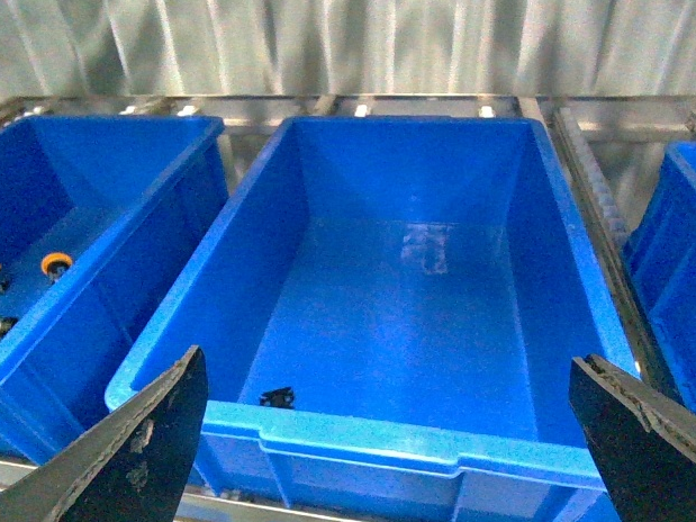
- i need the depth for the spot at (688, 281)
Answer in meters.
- 0.492 metres
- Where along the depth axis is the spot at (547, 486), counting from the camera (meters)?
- 0.278 metres
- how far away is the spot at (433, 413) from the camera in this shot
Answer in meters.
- 0.469 metres
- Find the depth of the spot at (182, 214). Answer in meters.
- 0.576 metres
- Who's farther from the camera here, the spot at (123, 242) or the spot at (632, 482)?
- the spot at (123, 242)
